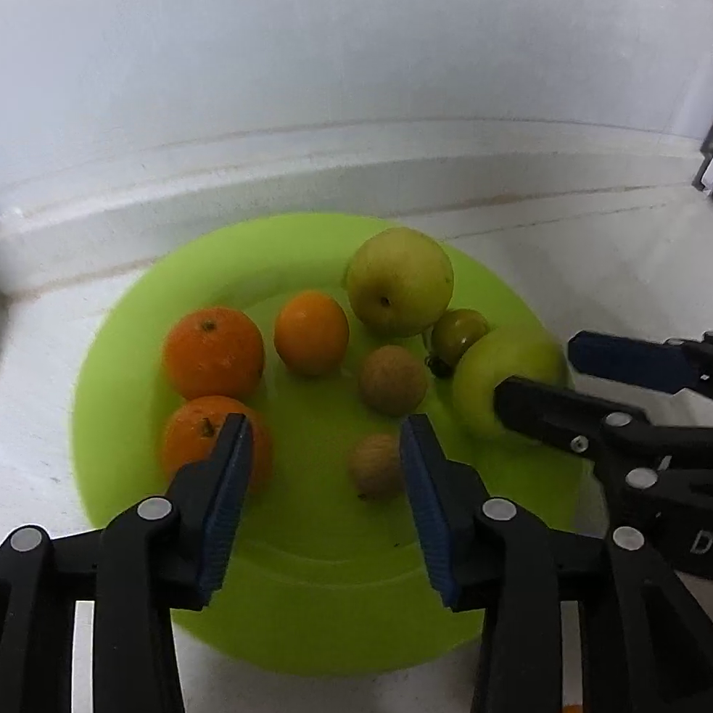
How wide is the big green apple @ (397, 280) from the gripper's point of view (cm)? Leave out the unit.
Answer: 4.9
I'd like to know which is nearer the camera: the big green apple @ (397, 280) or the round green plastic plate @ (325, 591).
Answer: round green plastic plate
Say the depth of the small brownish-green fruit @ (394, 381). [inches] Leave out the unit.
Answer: 6.9
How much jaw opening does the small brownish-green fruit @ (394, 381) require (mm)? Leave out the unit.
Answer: 30
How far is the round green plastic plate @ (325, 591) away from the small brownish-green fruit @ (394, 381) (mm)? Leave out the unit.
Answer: 86
